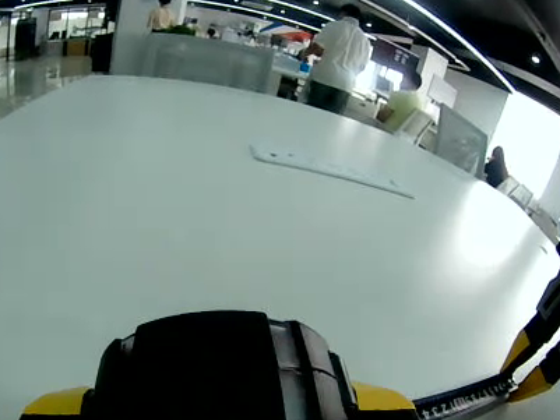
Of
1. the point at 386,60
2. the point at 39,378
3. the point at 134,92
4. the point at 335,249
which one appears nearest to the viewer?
the point at 39,378

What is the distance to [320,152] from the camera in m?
0.46

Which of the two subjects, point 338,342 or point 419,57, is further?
point 419,57

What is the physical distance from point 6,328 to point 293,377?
0.539 feet

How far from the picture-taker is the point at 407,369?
0.17 metres

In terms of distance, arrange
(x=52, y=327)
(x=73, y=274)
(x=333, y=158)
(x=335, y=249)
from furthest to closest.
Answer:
(x=333, y=158) → (x=335, y=249) → (x=73, y=274) → (x=52, y=327)

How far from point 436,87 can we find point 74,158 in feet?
18.87

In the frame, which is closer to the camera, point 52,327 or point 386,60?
point 52,327

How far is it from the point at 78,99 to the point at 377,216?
1.833ft

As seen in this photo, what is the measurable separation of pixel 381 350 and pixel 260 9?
578.1cm

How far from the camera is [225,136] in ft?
1.35

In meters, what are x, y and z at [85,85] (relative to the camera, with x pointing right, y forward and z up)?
(-0.442, 0.546, 0.314)

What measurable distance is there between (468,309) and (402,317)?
10.3cm

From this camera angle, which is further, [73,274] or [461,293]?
[461,293]

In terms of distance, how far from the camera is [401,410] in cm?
7.5

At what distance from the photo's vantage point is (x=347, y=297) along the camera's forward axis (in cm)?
21.0

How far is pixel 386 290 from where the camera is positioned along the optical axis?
0.23 m

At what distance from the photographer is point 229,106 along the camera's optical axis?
563mm

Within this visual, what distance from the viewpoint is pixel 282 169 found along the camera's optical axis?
0.37m

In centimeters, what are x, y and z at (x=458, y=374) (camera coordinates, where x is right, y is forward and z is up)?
(14.6, 17.3, -12.0)

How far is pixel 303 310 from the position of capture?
0.19m

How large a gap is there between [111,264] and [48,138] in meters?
0.26

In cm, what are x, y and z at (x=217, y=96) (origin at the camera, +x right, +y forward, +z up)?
(-13.2, 61.5, 25.5)
